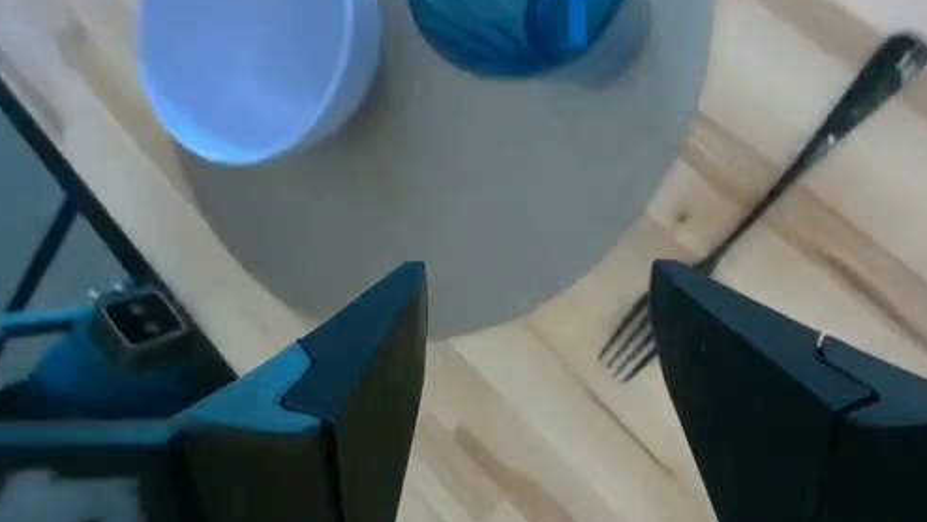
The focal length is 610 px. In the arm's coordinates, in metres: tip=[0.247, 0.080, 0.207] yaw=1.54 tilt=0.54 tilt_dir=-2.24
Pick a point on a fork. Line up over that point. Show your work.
Fork: pixel (866, 92)
Where the gripper would land: (702, 206)
Offset right in the picture ≈ 0.069 m
Offset up in the picture ≈ 0.054 m
Picture right, in the arm's axes = (cos(yaw), sin(yaw)) = (cos(1.54), sin(1.54)) = (0.031, 1.000)
Picture up, in the arm's axes = (-sin(yaw), cos(yaw)) = (-1.000, 0.031)
Move = offset right · picture right + offset up · picture up = 0.069 · (0.031, 1.000) + 0.054 · (-1.000, 0.031) = (-0.052, 0.071) m
New position = tip + move = (0.247, 0.080) + (-0.052, 0.071) = (0.195, 0.151) m
Length of the move = √((-0.052)² + 0.071²) = 0.088 m
Lined up to begin with (within 0.02 m)? 0.088 ≥ 0.02, so no
